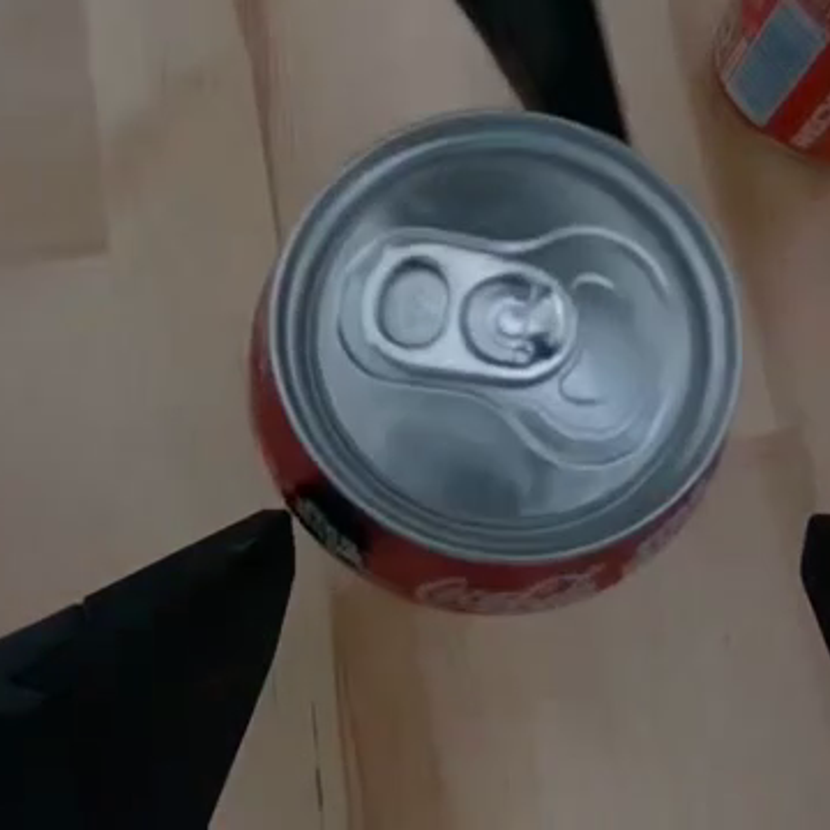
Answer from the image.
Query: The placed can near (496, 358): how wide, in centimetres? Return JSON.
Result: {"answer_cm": 5}
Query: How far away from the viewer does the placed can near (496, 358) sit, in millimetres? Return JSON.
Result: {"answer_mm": 82}
